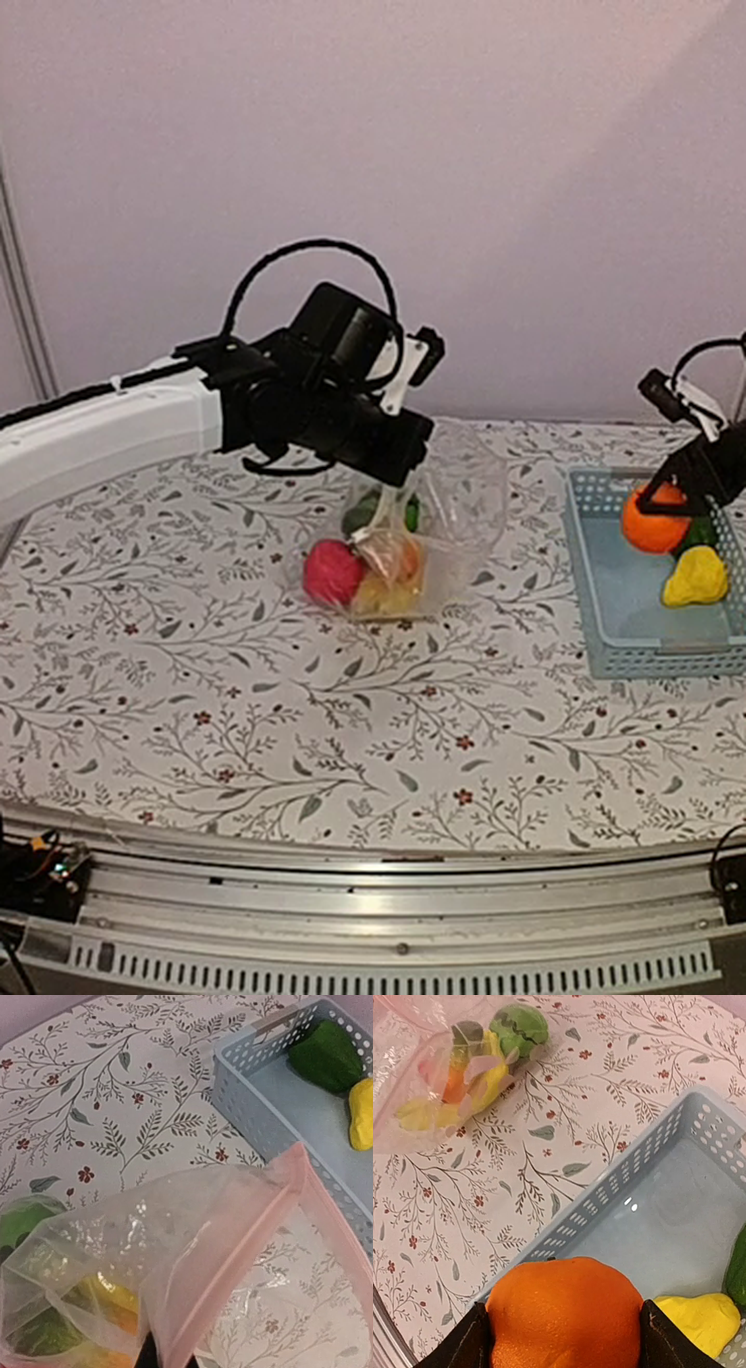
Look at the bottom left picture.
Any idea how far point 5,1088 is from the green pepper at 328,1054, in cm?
Approximately 38.6 cm
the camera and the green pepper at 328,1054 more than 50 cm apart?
No
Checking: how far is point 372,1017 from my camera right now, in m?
Approximately 0.506 m
